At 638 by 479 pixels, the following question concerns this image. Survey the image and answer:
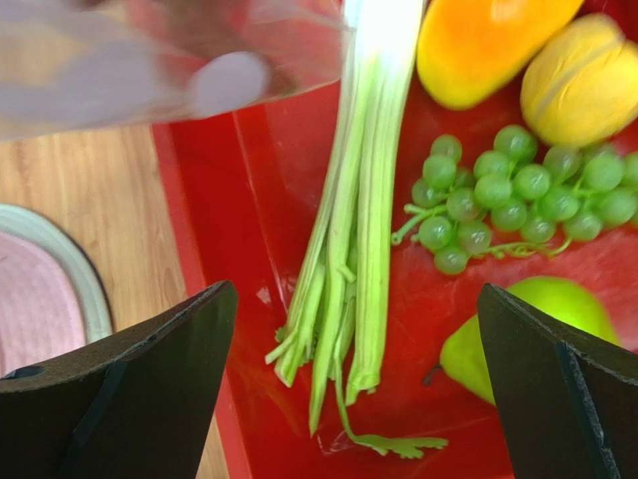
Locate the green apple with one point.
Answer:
(547, 299)

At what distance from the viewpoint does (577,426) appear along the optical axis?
0.258 ft

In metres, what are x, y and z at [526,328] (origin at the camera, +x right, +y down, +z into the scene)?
(0.052, 0.023, 0.104)

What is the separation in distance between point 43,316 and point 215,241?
0.165 metres

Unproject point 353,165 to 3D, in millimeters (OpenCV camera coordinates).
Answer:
(22, -45, 262)

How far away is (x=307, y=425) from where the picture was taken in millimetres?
273

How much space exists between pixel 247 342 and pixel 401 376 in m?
0.098

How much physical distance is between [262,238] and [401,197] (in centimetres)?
10.2

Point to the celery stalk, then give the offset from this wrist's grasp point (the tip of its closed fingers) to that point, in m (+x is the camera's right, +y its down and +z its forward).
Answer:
[367,199], offset (0.016, -0.044, 0.107)

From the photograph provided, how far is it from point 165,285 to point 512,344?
0.286 metres

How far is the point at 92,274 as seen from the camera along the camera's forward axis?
14.29 inches

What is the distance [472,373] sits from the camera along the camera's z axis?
0.713 feet

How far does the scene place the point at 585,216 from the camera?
0.217 meters

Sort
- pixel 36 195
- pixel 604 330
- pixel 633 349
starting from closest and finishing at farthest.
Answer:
pixel 604 330, pixel 633 349, pixel 36 195

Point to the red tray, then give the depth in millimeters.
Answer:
(218, 199), 278 millimeters

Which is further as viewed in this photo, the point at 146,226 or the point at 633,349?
the point at 146,226

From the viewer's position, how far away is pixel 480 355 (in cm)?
21.0

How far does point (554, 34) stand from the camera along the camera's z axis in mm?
214

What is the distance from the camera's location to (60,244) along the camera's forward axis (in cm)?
37.4

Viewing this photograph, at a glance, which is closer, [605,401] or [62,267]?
[605,401]
